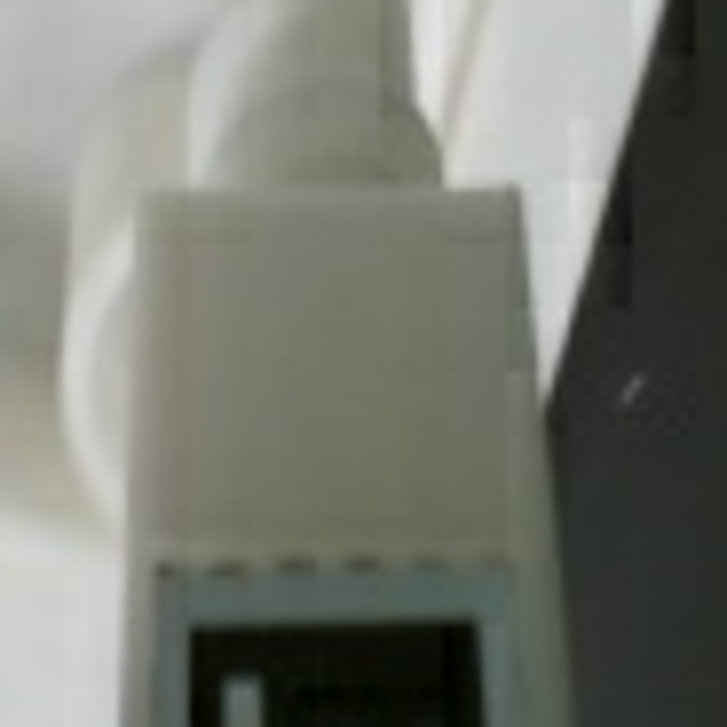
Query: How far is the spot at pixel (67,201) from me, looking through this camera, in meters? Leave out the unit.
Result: 0.185
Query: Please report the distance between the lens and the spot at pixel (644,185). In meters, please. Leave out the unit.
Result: 0.201
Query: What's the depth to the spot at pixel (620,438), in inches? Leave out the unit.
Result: 8.5
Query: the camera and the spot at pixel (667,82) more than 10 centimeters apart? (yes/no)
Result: Yes
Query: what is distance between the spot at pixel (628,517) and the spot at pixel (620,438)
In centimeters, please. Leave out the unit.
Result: 1.0
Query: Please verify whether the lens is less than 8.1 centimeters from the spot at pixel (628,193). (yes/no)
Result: No
